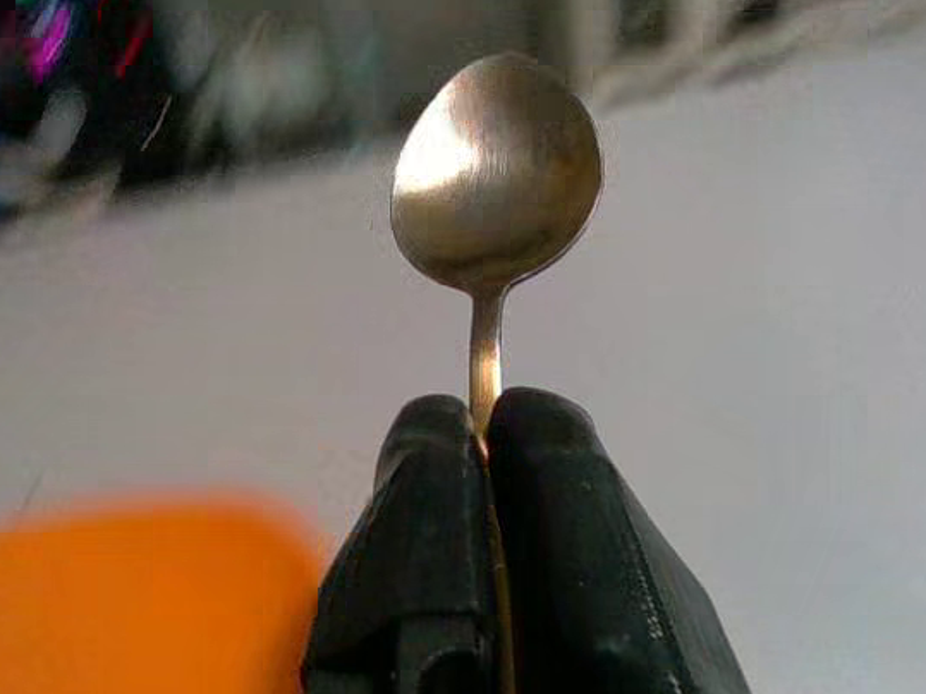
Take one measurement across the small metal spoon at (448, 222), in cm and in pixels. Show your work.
True span ≈ 3.2 cm
Edges: (392, 195), (545, 269)
Span in the image = √((545 − 392)² + (269 − 195)²) = 170 px
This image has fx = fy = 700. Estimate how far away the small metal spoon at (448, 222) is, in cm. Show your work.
Depth = focal length × true span / span in the image = 700 × 3.2 / 170 = 13.2 cm
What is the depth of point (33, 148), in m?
0.861
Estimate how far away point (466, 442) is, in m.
0.081
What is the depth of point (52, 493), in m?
0.274
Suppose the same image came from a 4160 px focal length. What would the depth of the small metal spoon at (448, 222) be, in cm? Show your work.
Depth = focal length × true span / span in the image = 4160 × 3.2 / 170 = 78.3 cm
